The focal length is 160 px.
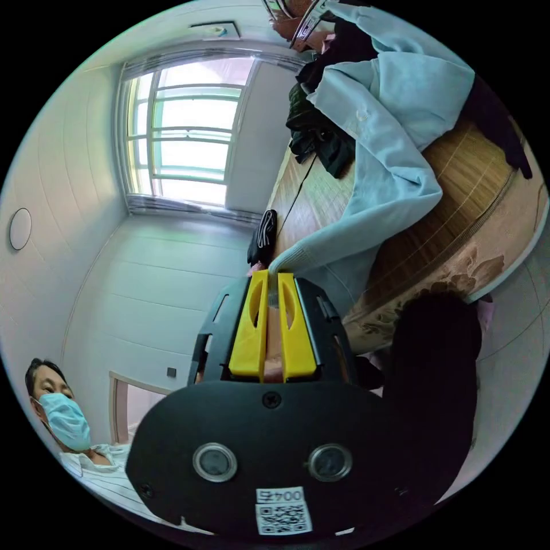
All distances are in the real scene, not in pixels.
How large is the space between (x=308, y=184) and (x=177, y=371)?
2.367 m

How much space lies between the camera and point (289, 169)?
124.6cm

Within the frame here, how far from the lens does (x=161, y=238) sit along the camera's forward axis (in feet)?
8.189

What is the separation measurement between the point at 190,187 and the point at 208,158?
68.2cm

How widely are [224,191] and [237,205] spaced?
0.380 m

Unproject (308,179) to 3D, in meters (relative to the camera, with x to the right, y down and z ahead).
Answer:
(0.186, -0.568, 0.794)

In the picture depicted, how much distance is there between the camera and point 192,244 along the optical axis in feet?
8.578

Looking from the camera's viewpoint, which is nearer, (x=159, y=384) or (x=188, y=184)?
(x=159, y=384)

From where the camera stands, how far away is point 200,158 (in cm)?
217.0

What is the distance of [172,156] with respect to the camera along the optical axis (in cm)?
204.9

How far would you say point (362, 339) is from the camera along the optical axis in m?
0.429

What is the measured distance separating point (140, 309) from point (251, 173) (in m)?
2.744

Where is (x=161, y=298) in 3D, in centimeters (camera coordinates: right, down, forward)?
(-169.7, 27.4, 201.4)

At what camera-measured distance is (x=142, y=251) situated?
2.254 metres

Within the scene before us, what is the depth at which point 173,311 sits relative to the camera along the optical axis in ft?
6.501

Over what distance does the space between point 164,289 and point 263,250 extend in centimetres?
182.0

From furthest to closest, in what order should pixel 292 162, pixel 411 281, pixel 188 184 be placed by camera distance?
pixel 188 184 → pixel 292 162 → pixel 411 281

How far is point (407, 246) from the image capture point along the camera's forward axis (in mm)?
259

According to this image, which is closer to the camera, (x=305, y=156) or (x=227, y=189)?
(x=305, y=156)

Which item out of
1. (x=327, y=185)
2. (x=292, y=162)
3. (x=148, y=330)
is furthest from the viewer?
(x=148, y=330)

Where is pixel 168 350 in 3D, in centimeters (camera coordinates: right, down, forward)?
(-141.6, 92.9, 170.7)

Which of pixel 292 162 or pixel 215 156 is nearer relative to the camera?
pixel 292 162

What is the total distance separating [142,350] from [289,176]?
8.711 feet
